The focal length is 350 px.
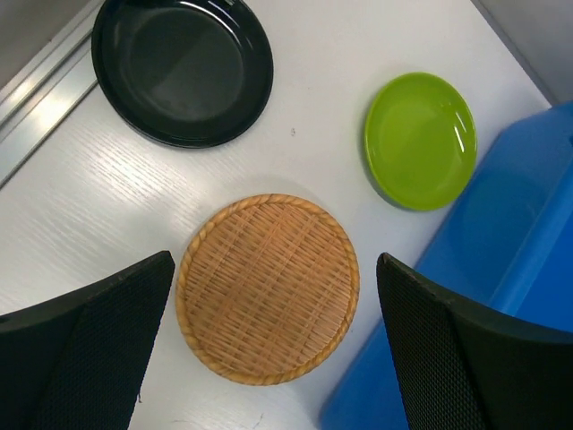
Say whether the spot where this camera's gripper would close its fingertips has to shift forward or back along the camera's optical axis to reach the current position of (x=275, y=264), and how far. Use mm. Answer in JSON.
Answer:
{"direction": "forward", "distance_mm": 184}

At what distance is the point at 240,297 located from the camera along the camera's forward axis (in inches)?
12.73

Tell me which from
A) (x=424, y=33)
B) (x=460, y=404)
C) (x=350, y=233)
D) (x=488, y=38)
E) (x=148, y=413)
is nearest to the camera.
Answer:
(x=460, y=404)

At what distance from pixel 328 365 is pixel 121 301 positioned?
308 mm

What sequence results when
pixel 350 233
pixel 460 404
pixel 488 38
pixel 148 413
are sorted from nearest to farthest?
pixel 460 404 < pixel 148 413 < pixel 350 233 < pixel 488 38

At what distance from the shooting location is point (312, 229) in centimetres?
33.8

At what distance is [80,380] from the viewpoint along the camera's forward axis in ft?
0.271

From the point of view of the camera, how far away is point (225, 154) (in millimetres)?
324

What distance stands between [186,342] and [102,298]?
0.731ft

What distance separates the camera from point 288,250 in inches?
13.21

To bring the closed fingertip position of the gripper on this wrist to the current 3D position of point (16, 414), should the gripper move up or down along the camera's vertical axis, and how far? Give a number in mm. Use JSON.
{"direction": "down", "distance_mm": 21}

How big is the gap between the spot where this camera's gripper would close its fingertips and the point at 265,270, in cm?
18.5

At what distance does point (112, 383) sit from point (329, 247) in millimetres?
264

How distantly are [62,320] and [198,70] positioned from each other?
0.914 ft

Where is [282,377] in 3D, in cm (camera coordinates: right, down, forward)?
(-0.4, 14.8, 32.6)

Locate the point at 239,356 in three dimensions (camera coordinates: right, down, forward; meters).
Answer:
(-0.043, 0.126, 0.318)

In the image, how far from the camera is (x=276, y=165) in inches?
13.45

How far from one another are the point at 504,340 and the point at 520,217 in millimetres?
289

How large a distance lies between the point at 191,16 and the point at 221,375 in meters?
0.315

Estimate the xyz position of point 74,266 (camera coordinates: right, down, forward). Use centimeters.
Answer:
(-17.3, 4.0, 28.6)

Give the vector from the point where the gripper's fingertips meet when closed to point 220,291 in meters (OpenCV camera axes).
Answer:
(-0.053, 0.049, 0.165)

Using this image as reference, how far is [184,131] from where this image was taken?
301mm

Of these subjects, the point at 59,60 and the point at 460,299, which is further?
the point at 59,60

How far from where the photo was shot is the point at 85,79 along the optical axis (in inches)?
11.30

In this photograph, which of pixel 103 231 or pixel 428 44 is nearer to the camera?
pixel 103 231

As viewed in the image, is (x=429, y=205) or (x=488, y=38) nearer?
(x=429, y=205)

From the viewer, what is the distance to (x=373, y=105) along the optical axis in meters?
0.358
